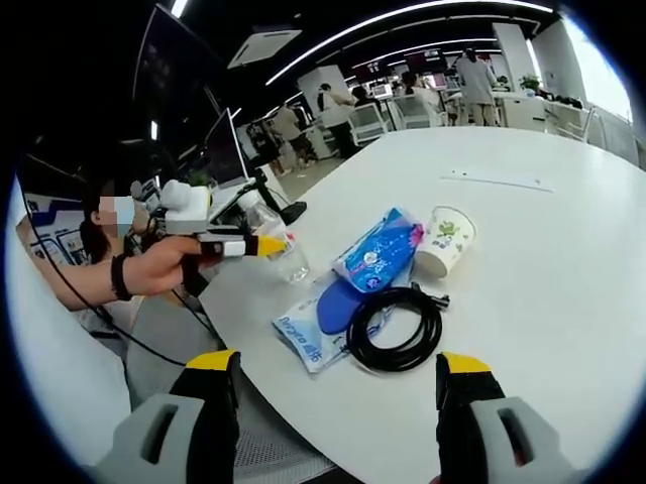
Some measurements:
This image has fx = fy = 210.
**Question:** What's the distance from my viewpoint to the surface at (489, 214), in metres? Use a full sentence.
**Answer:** From where the picture was taken, the surface at (489, 214) is about 0.307 m away.

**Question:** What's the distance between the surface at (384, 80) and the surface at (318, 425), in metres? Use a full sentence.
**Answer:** The distance from the surface at (384, 80) to the surface at (318, 425) is 3.938 m.

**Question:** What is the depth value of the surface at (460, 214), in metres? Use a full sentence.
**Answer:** The picture puts the surface at (460, 214) at a depth of 0.250 m.

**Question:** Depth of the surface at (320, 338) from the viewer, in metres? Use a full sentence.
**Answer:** In this image, the depth of the surface at (320, 338) is roughly 0.267 m.

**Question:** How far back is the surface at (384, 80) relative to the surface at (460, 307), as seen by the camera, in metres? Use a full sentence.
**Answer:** From the viewpoint, the surface at (384, 80) is farther than the surface at (460, 307) by approximately 2.326 m.

